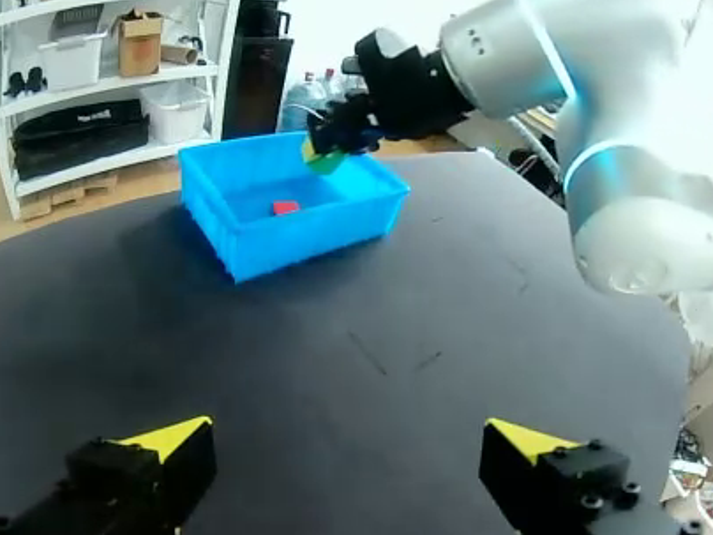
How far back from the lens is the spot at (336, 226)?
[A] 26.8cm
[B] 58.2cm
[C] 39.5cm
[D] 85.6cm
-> C
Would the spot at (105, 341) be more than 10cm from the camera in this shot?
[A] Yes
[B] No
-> A
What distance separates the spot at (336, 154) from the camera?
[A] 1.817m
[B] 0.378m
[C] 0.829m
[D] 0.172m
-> B
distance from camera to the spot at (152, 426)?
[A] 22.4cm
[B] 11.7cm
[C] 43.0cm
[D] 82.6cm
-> A
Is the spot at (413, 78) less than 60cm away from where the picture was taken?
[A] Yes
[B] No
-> A
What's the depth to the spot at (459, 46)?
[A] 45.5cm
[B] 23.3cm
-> B
